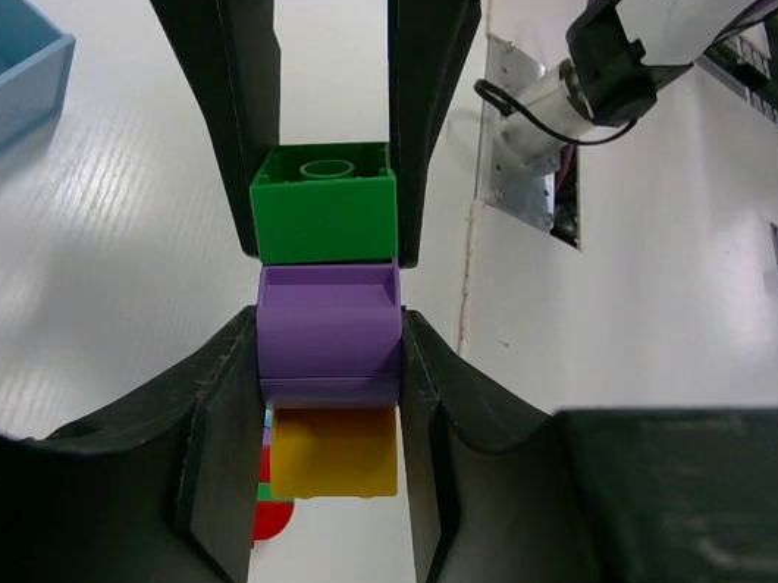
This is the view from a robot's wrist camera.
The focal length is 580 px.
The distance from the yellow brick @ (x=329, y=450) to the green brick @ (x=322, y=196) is 2.4 inches.
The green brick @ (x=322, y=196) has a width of 1.2 inches.
